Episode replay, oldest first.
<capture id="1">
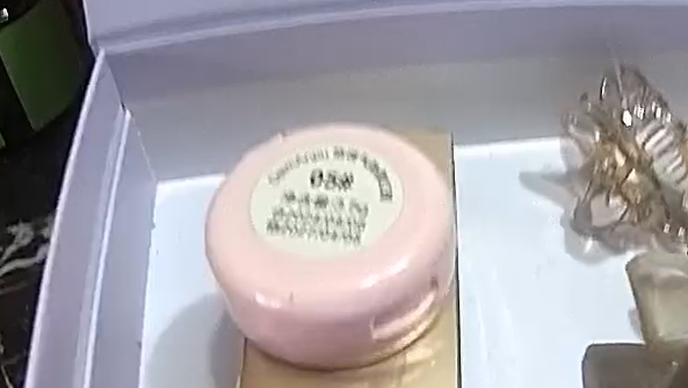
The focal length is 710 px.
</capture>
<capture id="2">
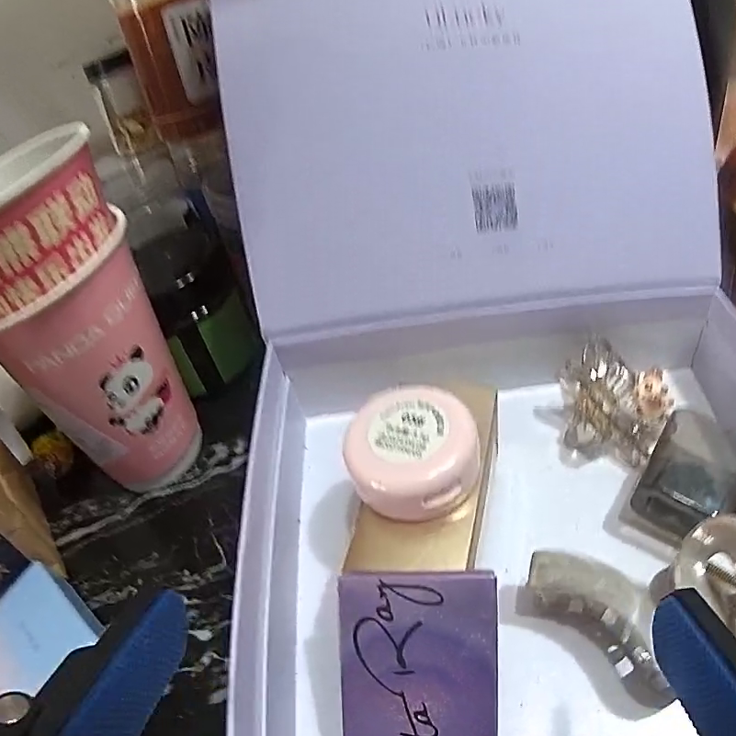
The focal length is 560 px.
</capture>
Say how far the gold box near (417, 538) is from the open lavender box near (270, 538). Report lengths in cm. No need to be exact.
6 cm
